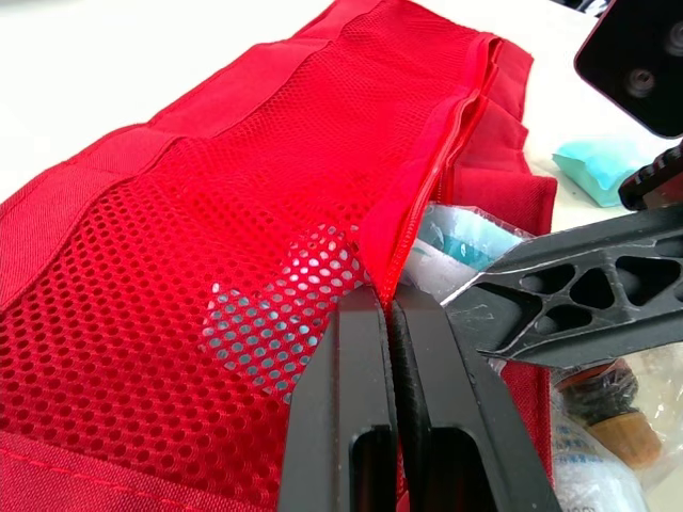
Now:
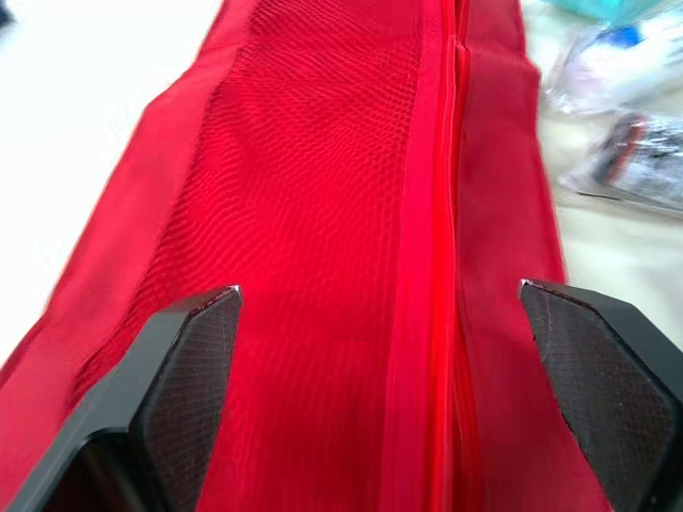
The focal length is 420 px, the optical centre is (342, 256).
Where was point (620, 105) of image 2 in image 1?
hidden
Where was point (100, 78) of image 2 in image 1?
[128, 68]
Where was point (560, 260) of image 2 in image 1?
hidden
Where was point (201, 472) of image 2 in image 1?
on the gripper
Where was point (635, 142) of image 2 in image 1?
hidden
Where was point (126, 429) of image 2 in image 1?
on the gripper
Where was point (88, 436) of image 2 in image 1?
on the gripper
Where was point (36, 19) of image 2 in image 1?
out of view
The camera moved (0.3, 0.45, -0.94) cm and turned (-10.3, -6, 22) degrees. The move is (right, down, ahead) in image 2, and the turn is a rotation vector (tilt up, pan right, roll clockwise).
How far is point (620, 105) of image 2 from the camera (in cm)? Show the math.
Same point in image 1: hidden, so can't triangulate
Estimated depth ≈ 18.4 cm
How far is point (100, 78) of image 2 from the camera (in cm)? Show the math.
Same point in image 1: (128, 68)
Lens distortion: small
With the camera's turn undone = (128, 68) rotated by (10.3, 6, -22) degrees = (96, 77)
Parallax in x = 96 - 100 = -4 px, too small to triangulate
Estimated depth ≈ 23.6 cm
